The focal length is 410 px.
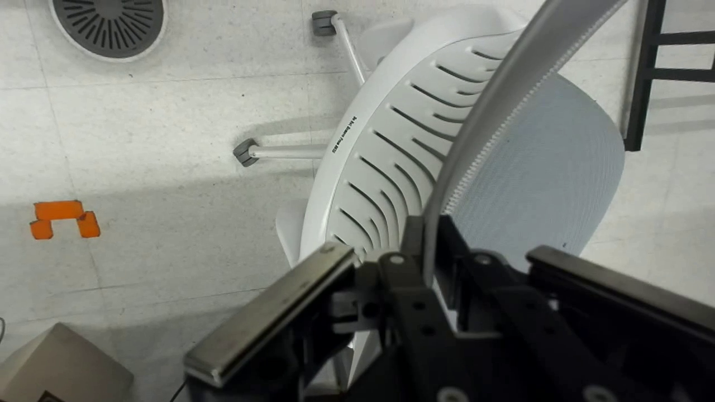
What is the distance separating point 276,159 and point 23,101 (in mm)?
594

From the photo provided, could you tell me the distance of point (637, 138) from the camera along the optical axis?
4.182ft

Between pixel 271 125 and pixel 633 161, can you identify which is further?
pixel 633 161

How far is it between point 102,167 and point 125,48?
11.81 inches

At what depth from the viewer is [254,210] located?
1147 millimetres

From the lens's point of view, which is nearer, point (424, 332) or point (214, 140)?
point (424, 332)

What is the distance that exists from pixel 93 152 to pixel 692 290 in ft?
6.845

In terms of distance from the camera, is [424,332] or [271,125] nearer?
[424,332]

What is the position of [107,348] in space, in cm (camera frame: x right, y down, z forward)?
(-71.7, 42.5, 118.1)

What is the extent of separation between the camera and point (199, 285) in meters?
1.181

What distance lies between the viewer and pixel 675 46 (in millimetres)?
1233

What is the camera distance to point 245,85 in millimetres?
1045

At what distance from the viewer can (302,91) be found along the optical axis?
42.37 inches

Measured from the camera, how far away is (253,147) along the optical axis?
3.497 ft

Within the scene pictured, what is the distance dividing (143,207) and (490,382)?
116.2 cm

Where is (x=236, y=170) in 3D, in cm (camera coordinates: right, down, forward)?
(-32.3, -8.2, 110.4)

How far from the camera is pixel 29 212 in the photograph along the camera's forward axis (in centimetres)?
103.2
